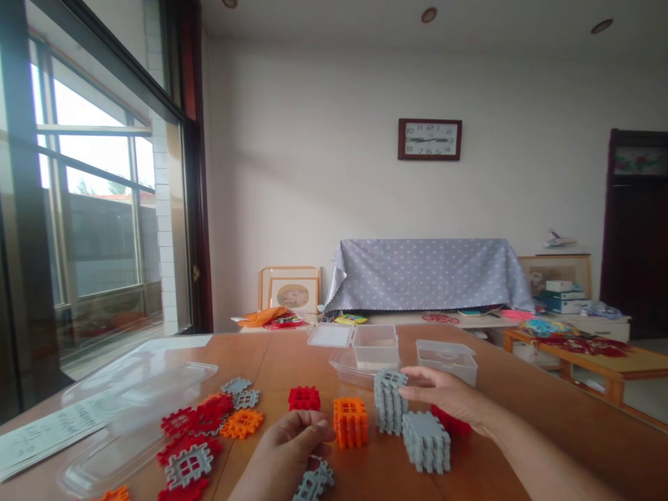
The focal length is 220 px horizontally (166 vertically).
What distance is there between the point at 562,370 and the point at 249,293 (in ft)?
8.527

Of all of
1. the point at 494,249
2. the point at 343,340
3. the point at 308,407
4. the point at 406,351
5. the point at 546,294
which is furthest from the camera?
the point at 546,294

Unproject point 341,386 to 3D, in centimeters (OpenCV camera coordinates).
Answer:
(1.8, 45.3, 54.0)

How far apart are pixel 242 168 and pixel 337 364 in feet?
6.292

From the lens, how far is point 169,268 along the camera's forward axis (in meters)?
1.531

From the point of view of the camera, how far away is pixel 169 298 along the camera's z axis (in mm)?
1554

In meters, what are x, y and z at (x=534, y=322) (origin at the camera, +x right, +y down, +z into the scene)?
(1.303, 0.626, 1.479)

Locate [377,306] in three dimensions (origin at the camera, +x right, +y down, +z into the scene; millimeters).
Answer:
(319, 551, 1644)

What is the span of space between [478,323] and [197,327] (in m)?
2.096

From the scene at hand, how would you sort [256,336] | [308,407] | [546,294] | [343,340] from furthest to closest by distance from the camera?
[546,294] → [256,336] → [343,340] → [308,407]

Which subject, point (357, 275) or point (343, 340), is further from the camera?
point (357, 275)

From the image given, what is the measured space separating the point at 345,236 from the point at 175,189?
1.355 m

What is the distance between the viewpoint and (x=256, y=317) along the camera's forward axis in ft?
5.192

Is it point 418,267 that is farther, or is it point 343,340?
point 418,267

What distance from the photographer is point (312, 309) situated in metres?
1.686

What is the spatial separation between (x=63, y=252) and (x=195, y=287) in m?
2.009

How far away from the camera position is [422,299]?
1.697m

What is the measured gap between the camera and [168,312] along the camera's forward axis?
60.78 inches

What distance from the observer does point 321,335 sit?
562mm

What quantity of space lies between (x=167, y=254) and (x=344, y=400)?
1.657m

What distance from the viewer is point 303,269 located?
1828 millimetres

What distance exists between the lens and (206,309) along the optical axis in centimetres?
157.6
